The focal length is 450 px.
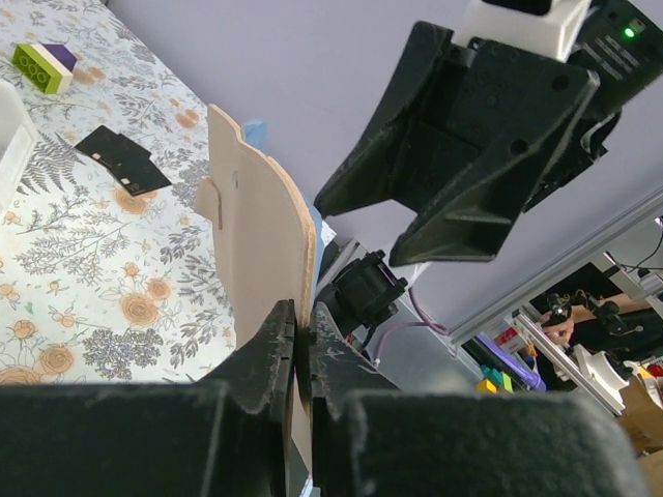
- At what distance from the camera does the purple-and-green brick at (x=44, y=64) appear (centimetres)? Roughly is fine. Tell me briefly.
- Looks like 58 cm.
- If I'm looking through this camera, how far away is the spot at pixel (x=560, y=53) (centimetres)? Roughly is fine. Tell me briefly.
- The camera is 23 cm from the spot at pixel (x=560, y=53).
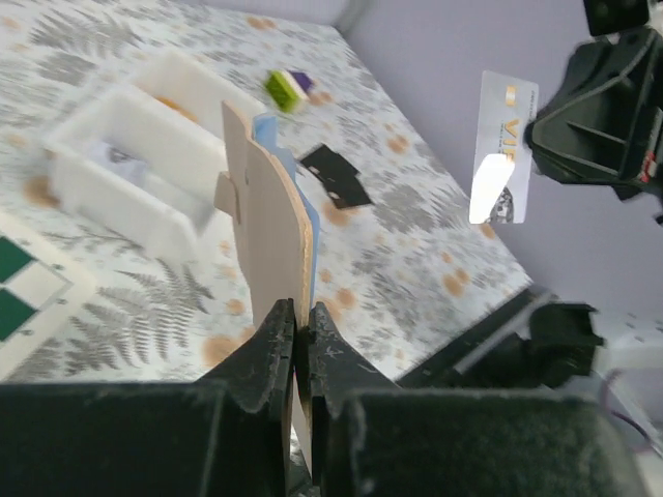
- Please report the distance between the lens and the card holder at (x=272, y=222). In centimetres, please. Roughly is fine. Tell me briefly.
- Looks like 15 cm.
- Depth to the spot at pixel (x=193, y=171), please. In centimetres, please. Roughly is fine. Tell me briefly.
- Roughly 49 cm from the viewpoint.
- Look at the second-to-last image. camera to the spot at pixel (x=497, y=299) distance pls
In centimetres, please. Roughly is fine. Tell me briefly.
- It's roughly 89 cm from the lens.
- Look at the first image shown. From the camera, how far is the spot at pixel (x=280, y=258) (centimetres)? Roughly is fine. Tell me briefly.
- The camera is 15 cm from the spot at pixel (x=280, y=258).
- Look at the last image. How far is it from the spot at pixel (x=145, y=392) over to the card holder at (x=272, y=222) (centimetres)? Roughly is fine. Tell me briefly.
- Around 12 cm.
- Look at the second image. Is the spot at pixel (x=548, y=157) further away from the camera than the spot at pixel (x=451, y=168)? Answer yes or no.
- no
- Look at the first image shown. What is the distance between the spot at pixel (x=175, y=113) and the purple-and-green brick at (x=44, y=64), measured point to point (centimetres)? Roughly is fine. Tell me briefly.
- Around 24 cm, point to point.
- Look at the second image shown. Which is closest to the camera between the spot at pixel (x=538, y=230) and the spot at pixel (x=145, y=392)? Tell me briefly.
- The spot at pixel (x=145, y=392).
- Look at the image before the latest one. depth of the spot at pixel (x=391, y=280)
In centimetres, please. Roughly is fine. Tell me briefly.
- 58 cm from the camera.
